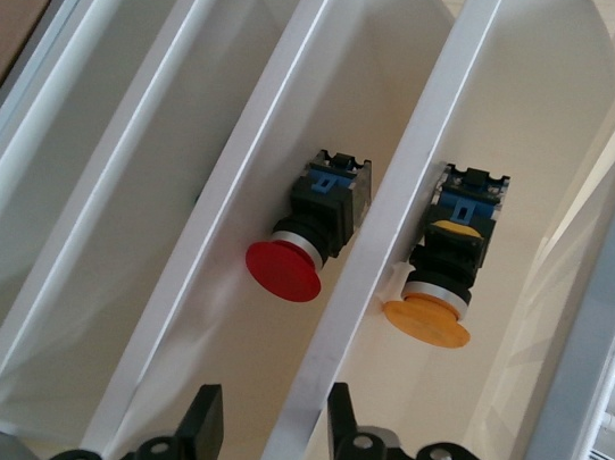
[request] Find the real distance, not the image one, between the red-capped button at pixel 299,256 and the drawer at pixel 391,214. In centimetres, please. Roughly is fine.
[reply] 6 cm
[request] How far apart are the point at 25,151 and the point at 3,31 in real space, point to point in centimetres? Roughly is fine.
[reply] 6 cm
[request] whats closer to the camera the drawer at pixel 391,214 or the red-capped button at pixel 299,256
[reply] the drawer
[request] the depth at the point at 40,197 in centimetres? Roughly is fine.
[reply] 24 cm
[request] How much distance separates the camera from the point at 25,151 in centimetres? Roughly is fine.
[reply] 23 cm
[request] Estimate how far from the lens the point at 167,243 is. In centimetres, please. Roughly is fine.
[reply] 25 cm
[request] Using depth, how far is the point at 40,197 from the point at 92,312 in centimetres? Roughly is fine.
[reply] 7 cm
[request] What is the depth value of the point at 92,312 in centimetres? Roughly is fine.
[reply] 22 cm
